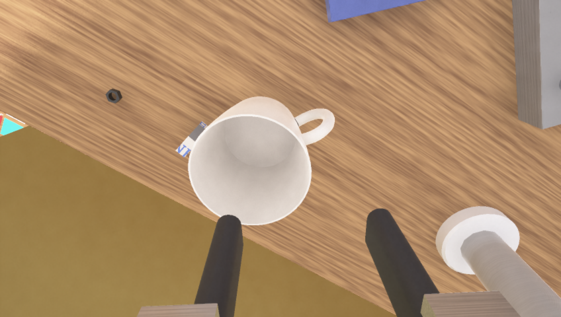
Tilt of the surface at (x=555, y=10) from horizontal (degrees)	0°
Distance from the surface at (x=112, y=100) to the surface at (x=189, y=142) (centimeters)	10.8 centimetres
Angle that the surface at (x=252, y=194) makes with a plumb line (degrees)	5°
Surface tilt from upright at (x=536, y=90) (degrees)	0°
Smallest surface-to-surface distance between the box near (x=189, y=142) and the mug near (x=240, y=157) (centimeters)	1.1 centimetres
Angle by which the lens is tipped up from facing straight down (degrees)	23°
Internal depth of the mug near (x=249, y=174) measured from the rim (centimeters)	9.9 centimetres
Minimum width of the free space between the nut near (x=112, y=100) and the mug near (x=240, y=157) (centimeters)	11.1 centimetres
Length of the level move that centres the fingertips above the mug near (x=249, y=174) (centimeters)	4.6 centimetres
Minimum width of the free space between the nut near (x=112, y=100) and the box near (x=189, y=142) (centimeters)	8.0 centimetres
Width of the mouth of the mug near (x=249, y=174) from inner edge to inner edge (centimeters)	9.6 centimetres
